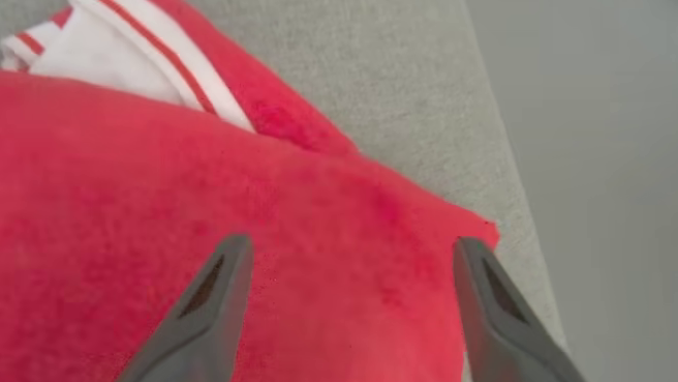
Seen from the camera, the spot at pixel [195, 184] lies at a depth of 6 inches.
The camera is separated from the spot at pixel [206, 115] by 7 inches.
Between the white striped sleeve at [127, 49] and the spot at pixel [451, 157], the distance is 6 inches.
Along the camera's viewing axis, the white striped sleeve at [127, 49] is 7 inches out.
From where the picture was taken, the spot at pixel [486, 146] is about 10 inches away.
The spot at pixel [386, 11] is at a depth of 9 inches.
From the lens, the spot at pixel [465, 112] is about 9 inches away.
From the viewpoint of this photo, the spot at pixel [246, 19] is 8 inches away.
